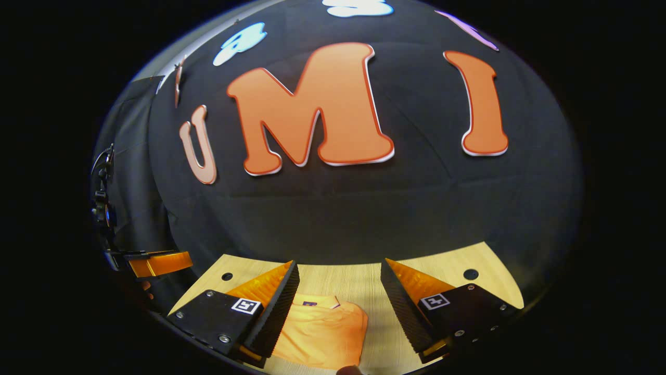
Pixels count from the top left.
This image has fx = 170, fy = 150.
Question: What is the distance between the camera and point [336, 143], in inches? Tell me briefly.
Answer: The camera is separated from point [336, 143] by 12.7in.

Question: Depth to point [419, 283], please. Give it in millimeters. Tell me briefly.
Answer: The camera sees point [419, 283] at a depth of 90mm.

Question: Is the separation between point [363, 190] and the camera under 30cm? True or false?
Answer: False

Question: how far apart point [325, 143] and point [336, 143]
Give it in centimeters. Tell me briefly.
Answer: The 3D distance between point [325, 143] and point [336, 143] comes to 2.3cm.

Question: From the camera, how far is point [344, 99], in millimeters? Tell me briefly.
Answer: The estimated depth of point [344, 99] from the camera is 280mm.

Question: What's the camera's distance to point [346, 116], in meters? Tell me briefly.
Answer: The camera sees point [346, 116] at a depth of 0.294m.

